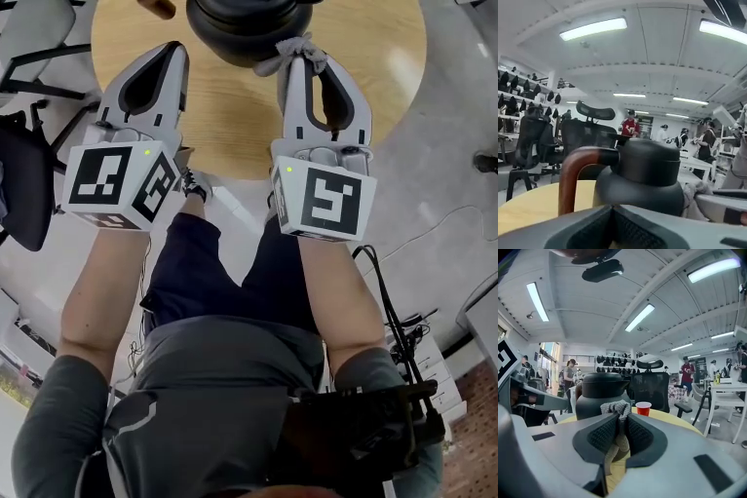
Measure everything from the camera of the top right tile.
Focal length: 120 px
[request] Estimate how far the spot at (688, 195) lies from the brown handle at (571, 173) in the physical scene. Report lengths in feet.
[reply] 0.5 ft.
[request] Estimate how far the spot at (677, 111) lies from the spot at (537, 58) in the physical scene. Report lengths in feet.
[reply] 17.2 ft.
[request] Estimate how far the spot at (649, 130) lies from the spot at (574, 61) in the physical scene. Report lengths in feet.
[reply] 12.7 ft.
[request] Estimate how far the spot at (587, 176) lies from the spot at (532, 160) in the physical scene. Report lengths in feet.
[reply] 3.3 ft.
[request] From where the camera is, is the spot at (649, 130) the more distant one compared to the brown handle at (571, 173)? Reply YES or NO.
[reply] YES.
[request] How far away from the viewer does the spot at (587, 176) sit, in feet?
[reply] 3.0 ft.
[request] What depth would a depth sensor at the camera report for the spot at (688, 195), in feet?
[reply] 0.5 ft.
